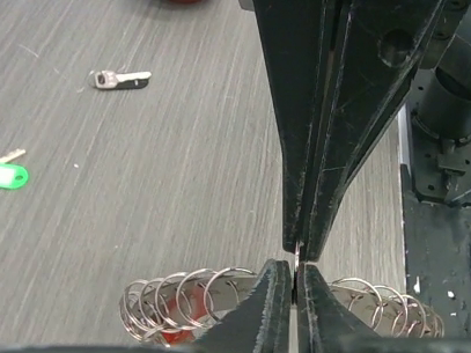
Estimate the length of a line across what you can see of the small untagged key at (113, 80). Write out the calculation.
True size ≈ 5.7 cm
Endpoints: (89, 80), (148, 80)
Size in the image = 148 - 89 = 59 px
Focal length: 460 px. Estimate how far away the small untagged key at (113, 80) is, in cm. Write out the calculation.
Distance = focal length · true size / size in the image = 460 · 5.7 / 59 = 44.4 cm
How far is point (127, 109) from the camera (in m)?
0.43
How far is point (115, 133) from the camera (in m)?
0.41
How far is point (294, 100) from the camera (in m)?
0.12
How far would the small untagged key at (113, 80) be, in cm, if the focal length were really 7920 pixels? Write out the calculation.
Distance = focal length · true size / size in the image = 7920 · 5.7 / 59 = 765.2 cm
